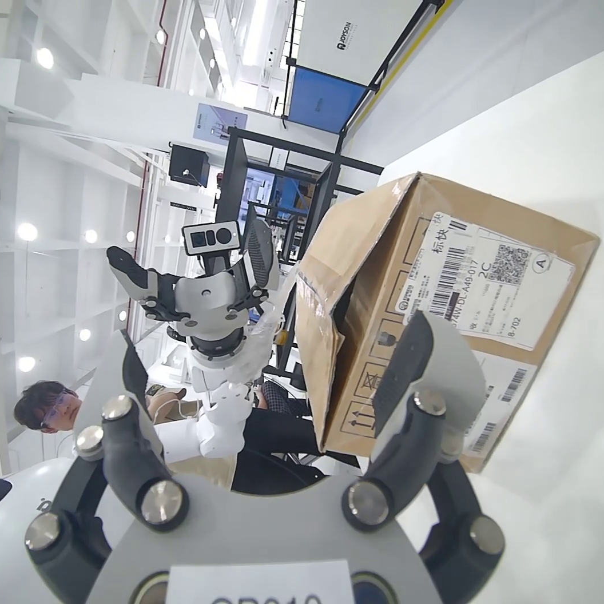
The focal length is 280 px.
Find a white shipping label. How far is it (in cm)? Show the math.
Location: (499, 288)
Endpoints: (467, 334), (504, 236)
Size in pixels = √((504 - 467)² + (334 - 236)²) = 105 px
Physical size ≈ 7.9 cm
Depth = focal length · physical size / size in pixels = 280 · 7.9 / 105 = 21.1 cm
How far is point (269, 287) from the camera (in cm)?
23.2
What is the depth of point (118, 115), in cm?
354.2
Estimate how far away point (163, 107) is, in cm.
354.7
